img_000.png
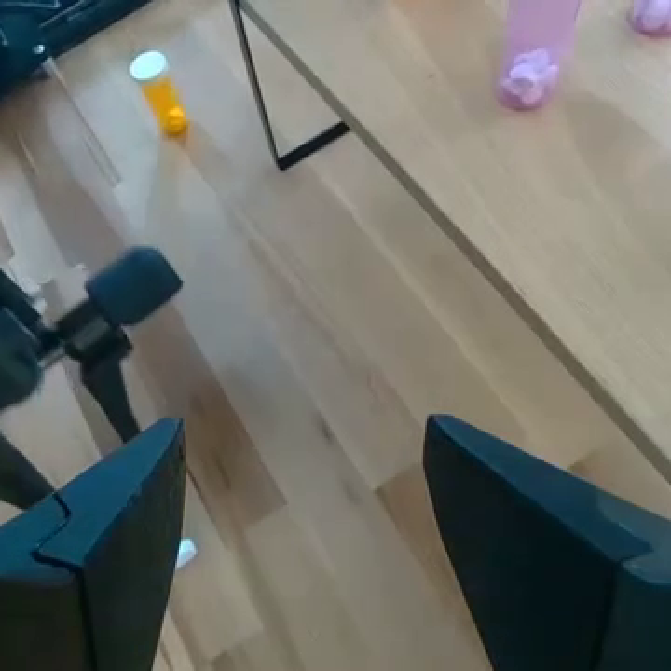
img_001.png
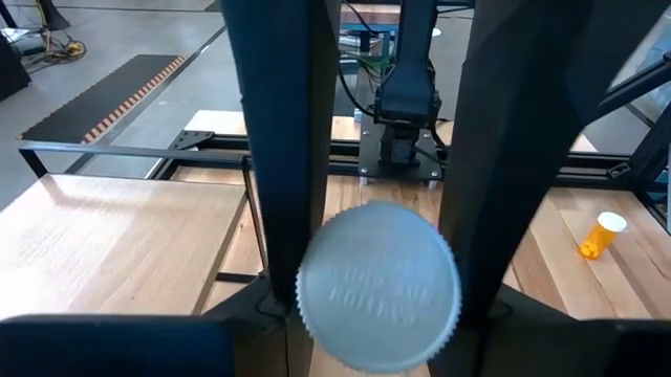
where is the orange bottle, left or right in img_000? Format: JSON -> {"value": "left"}
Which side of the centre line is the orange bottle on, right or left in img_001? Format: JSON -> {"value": "right"}
